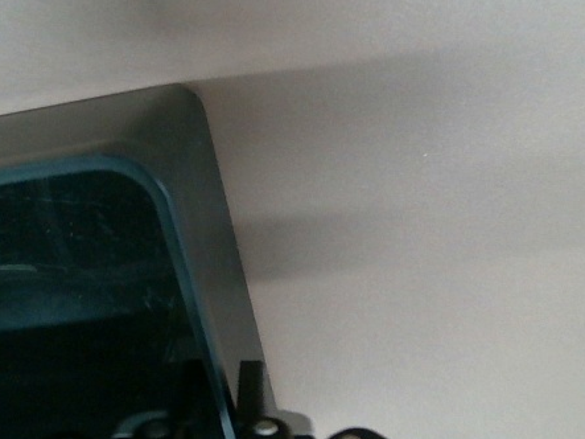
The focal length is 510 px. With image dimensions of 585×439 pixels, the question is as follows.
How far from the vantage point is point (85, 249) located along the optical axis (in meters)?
0.22

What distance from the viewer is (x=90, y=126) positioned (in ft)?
0.46

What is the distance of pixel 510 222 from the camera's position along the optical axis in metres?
0.23

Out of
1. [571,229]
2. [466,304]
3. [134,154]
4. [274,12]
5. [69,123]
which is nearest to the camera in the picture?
[134,154]

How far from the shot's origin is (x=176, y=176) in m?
0.13

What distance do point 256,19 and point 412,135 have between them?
0.257ft

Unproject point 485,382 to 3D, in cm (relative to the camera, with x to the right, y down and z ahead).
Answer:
(10.1, 8.6, 27.9)

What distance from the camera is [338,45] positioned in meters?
0.20

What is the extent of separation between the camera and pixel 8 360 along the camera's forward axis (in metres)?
0.25

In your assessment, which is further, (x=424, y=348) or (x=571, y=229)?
(x=424, y=348)

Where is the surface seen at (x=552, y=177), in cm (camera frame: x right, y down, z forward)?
(10.9, -1.8, 22.2)

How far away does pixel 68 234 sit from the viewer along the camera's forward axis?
22.1 centimetres

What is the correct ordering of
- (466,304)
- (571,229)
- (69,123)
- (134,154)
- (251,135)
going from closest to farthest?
(134,154) < (69,123) < (251,135) < (571,229) < (466,304)

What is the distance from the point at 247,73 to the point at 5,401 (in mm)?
207

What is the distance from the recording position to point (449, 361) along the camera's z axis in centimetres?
27.2

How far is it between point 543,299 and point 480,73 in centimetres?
11.8

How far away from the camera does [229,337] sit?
0.516 feet

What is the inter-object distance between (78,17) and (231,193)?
3.71 inches

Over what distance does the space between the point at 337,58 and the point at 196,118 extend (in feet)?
0.20

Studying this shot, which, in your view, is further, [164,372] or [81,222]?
[164,372]

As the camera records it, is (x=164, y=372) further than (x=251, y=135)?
Yes

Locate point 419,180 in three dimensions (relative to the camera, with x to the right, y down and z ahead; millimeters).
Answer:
(54, -17, 223)

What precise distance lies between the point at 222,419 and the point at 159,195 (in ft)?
0.21
